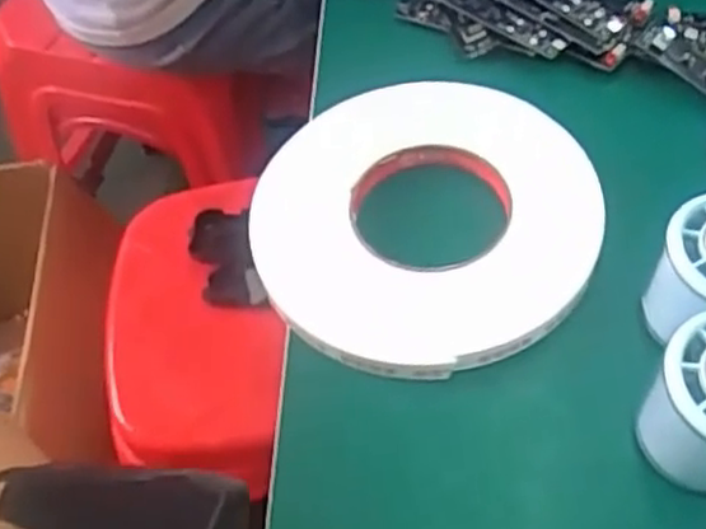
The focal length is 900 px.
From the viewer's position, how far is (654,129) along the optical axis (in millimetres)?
487

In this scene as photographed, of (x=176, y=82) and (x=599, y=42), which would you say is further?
(x=176, y=82)

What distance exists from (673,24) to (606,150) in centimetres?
9.9

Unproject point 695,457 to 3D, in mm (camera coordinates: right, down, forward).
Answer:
(142, 80, 367)

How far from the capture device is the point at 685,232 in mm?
368

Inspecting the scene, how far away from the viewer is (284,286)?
425mm

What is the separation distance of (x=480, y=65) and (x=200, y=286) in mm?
382

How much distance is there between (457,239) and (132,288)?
42.6cm

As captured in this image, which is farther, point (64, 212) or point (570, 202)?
point (64, 212)

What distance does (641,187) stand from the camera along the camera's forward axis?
48.1 centimetres

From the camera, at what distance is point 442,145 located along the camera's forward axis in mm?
473

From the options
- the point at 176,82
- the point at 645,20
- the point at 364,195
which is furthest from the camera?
the point at 176,82

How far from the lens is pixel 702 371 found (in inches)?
13.04

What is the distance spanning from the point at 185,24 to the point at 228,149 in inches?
6.38

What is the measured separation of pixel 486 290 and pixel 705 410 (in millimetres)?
123

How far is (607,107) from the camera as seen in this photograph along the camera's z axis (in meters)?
0.495

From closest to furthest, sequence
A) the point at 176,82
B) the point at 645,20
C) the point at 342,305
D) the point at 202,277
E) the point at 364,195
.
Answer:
the point at 342,305, the point at 364,195, the point at 645,20, the point at 202,277, the point at 176,82

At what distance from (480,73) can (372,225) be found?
0.377 ft

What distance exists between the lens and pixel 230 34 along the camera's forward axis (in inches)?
35.29

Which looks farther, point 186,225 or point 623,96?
point 186,225

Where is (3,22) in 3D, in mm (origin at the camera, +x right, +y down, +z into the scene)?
(-358, -252, 975)

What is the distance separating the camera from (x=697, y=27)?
51.2 cm

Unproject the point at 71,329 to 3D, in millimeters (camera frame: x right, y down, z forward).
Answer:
(-316, 72, 1092)
